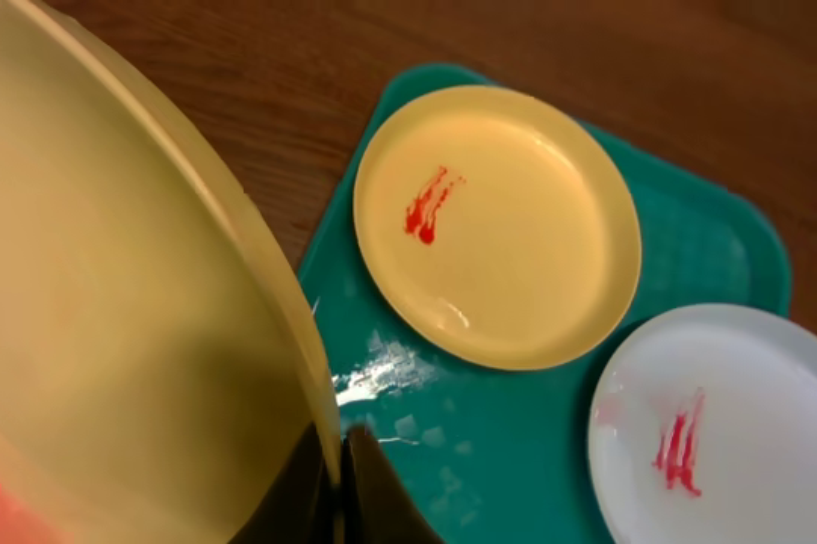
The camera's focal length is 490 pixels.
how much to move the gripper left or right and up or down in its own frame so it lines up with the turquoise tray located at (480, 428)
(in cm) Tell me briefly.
It's 8.2 centimetres to the right and 12.9 centimetres down.
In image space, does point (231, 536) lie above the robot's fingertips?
No.
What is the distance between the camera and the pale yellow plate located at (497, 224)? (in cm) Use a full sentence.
The camera is 32.0 centimetres from the pale yellow plate located at (497, 224).
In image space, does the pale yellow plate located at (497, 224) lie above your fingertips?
Yes.
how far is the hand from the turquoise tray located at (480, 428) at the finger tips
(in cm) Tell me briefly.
Approximately 21.3 centimetres.
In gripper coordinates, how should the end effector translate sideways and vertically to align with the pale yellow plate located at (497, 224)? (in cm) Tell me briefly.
Shift 10.3 centimetres to the right and 3.5 centimetres down.
